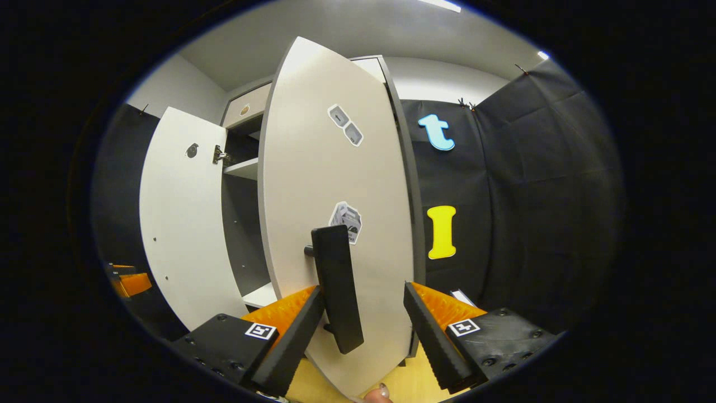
Query: Is it the case that the spot at (470, 277) is closer to the camera than the spot at (228, 212)?
Result: No.
Query: Which one is deeper in the image, the spot at (419, 99) or the spot at (472, 308)?
Result: My answer is the spot at (419, 99).
Query: What's the distance from my viewpoint to the spot at (481, 139)?
Result: It's roughly 92.7 centimeters from the lens.
Query: From where this photo was taken, how far away is the spot at (471, 202)?
Result: Roughly 93.8 centimeters.
Query: How far is the spot at (255, 174) from where the picture was taken?
Result: Depth: 49.9 centimeters.
Query: how far the spot at (481, 139) from the spot at (472, 308)
Result: Approximately 128.3 centimeters.
